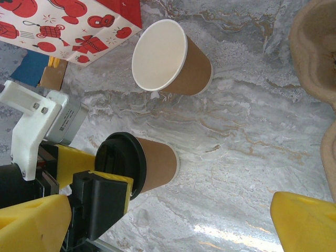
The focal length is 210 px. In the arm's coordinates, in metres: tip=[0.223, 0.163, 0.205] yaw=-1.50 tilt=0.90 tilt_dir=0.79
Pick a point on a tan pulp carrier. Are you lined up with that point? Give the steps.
Tan pulp carrier: at (317, 47)
Where the gripper would land if it went straight down: (274, 178)
Offset right in the image ~ 0.060 m
Offset up in the image ~ 0.121 m
Image right, in the arm's axes = (cos(yaw), sin(yaw)) = (cos(-1.50), sin(-1.50)) = (0.071, -0.997)
Image up, in the arm's axes = (-sin(yaw), cos(yaw)) = (0.997, 0.071)
Move = offset right * image right + offset up * image up = 0.060 * (0.071, -0.997) + 0.121 * (0.997, 0.071) = (0.125, -0.051) m
Goal = tip + move = (0.223, 0.163) + (0.125, -0.051) = (0.348, 0.112) m
Length of the move = sqrt(0.125**2 + (-0.051)**2) = 0.135 m
Lined up (within 0.02 m)? 0.135 >= 0.02, so no
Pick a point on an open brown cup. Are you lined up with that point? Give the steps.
Open brown cup: at (194, 71)
Where the gripper would land if it went straight down: (274, 178)
Offset right in the image ~ -0.062 m
Offset up in the image ~ 0.131 m
Image right, in the arm's axes = (cos(yaw), sin(yaw)) = (cos(-1.50), sin(-1.50)) = (0.071, -0.997)
Image up, in the arm's axes = (-sin(yaw), cos(yaw)) = (0.997, 0.071)
Move = offset right * image right + offset up * image up = -0.062 * (0.071, -0.997) + 0.131 * (0.997, 0.071) = (0.126, 0.071) m
Goal = tip + move = (0.223, 0.163) + (0.126, 0.071) = (0.349, 0.234) m
Length of the move = sqrt(0.126**2 + 0.071**2) = 0.145 m
Lined up (within 0.02 m)? 0.145 >= 0.02, so no
